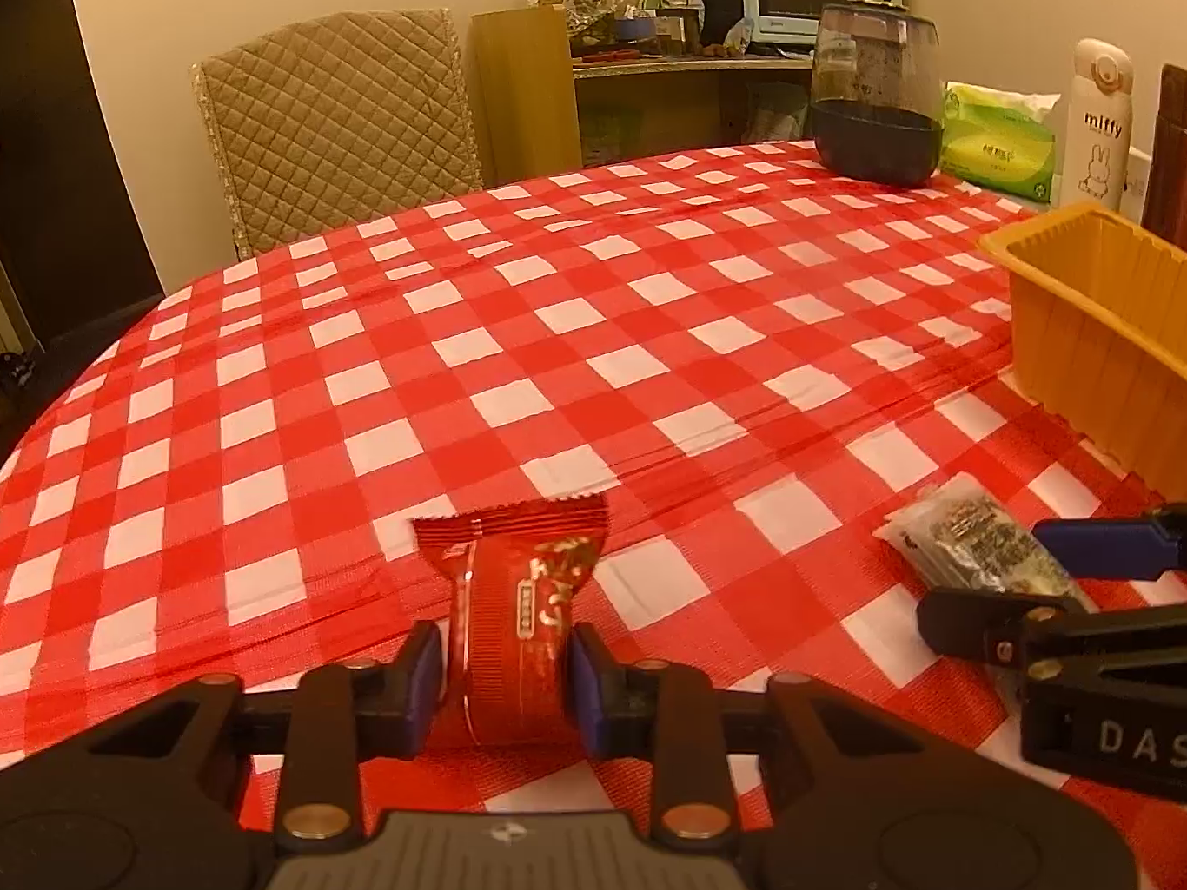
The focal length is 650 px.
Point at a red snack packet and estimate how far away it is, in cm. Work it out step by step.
Position in the image: (516, 565)
Endpoints: (509, 506), (526, 742)
Span in the image = sqrt((526 - 509)**2 + (742 - 506)**2) = 237 px
True span ~ 5.5 cm
Distance = focal length * true span / span in the image = 650 * 5.5 / 237 = 15.1 cm
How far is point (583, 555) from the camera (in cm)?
15.1
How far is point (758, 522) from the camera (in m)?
0.195
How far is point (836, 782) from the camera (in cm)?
6.2
